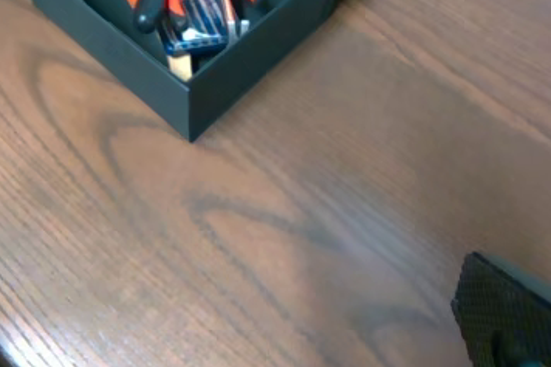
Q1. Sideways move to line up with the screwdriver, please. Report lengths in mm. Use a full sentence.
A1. The left/right gap between the gripper fingers and the screwdriver measures 50 mm to the left.

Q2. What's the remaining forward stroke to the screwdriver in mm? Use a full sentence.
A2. The screwdriver lies ahead of the gripper tips, along the gripper axis, by 309 mm.

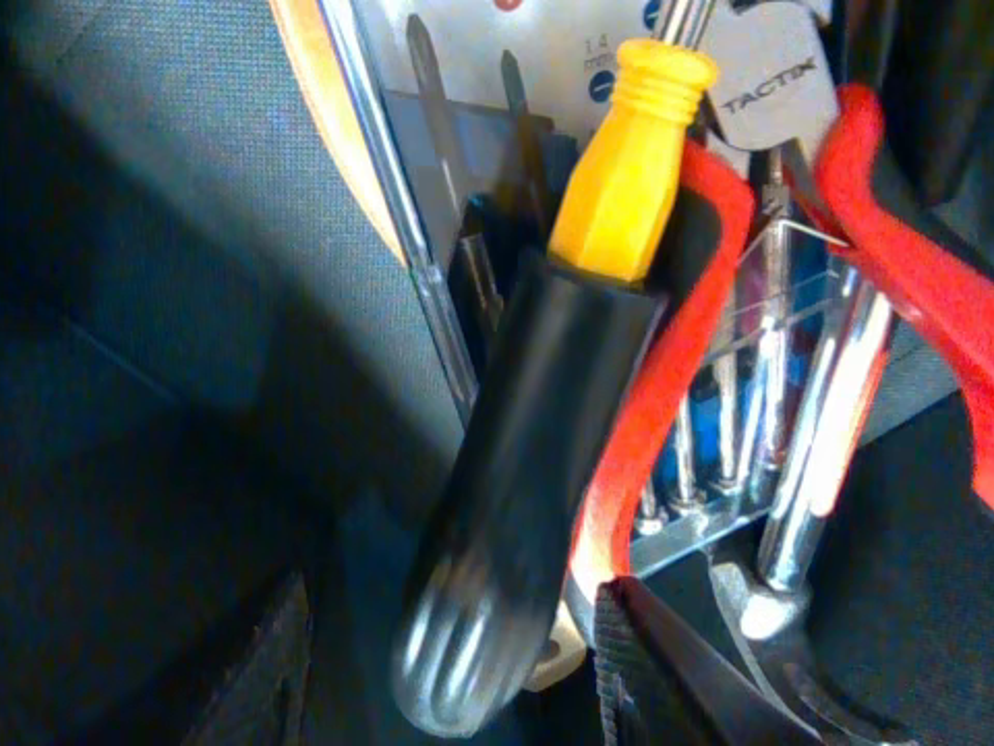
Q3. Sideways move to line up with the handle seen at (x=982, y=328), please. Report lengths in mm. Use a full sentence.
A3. The left/right gap between the gripper fingers and the handle seen at (x=982, y=328) measures 66 mm to the right.

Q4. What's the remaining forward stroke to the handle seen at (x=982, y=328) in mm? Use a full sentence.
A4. The handle seen at (x=982, y=328) lies ahead of the gripper tips, along the gripper axis, by 6 mm.

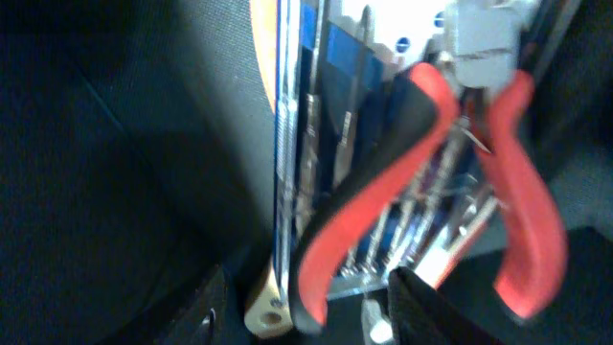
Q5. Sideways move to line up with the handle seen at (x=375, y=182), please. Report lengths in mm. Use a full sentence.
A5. The left/right gap between the gripper fingers and the handle seen at (x=375, y=182) measures 16 mm to the right.

